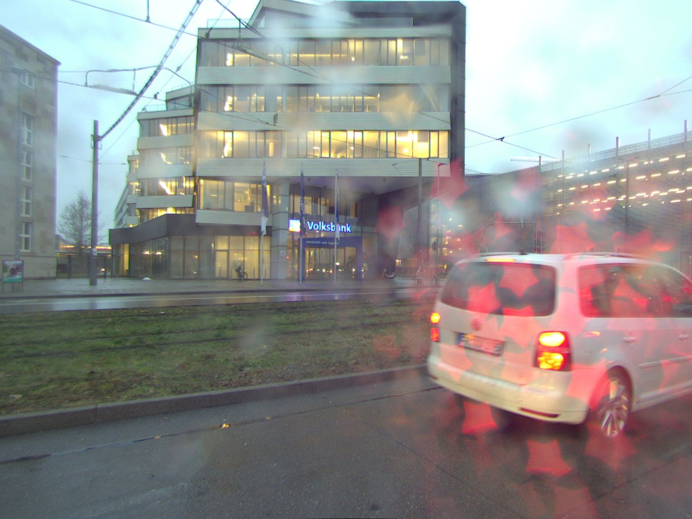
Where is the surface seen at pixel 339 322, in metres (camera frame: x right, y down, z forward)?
(-0.14, 1.38, 9.72)

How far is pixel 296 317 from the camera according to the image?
10.7m

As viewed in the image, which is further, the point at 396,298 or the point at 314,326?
the point at 396,298

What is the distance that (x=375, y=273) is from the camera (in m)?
43.2

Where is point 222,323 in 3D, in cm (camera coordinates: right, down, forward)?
(-274, 137, 951)

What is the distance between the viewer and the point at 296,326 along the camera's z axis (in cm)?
903

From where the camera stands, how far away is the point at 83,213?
72.2 meters

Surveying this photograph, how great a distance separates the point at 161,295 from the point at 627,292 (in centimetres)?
1610

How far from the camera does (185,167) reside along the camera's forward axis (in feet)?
175

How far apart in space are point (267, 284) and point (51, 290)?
31.3ft

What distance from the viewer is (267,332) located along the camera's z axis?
840 cm

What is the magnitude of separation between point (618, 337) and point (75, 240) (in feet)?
281

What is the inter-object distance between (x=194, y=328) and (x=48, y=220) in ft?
96.9

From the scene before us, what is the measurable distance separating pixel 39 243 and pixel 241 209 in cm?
1451

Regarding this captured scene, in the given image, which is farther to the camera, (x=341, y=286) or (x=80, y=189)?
(x=80, y=189)

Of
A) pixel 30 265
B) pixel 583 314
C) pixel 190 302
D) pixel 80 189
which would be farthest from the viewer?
pixel 80 189

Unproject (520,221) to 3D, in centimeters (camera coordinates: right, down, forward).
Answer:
(1683, -353, 4092)

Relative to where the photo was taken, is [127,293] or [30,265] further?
[30,265]

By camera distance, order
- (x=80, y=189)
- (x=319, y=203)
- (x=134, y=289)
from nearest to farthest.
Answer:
1. (x=134, y=289)
2. (x=319, y=203)
3. (x=80, y=189)

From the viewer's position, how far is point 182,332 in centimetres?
823

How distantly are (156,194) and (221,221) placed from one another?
22050 mm

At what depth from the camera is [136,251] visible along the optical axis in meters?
49.0

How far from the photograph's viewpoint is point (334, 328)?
342 inches
